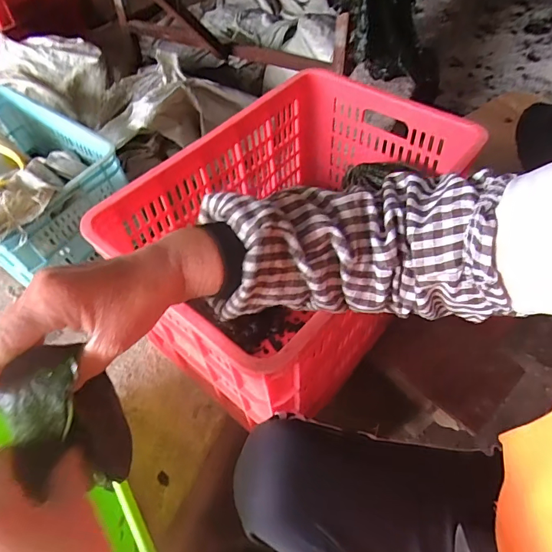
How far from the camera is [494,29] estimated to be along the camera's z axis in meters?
1.917

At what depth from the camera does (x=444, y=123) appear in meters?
0.673

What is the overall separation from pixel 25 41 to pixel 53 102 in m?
0.248

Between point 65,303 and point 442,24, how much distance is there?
1.745 m

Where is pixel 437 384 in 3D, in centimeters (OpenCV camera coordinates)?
(30.2, 20.3, 78.5)

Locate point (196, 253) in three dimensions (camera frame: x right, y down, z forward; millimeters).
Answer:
(-54, -15, 284)

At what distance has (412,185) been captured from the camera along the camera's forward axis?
327mm

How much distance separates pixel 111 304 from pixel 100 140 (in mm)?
967

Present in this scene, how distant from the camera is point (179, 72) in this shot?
148.7 cm

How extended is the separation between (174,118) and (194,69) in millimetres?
961

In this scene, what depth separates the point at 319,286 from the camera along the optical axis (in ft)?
1.029

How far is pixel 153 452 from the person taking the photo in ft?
2.228

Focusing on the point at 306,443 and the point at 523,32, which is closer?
the point at 306,443

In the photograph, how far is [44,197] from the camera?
2.995 feet

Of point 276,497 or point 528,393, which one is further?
point 528,393

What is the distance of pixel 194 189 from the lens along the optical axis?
697mm

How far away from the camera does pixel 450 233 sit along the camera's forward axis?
0.954ft

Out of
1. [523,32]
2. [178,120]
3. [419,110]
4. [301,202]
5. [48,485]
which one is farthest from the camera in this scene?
[523,32]

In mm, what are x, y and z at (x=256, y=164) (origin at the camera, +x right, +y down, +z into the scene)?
(-38, -215, 810)

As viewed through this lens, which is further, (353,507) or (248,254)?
(353,507)

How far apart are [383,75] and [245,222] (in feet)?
4.244

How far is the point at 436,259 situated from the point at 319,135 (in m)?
0.635

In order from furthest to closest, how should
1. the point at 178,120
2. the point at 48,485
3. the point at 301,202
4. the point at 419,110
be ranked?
1. the point at 178,120
2. the point at 419,110
3. the point at 301,202
4. the point at 48,485
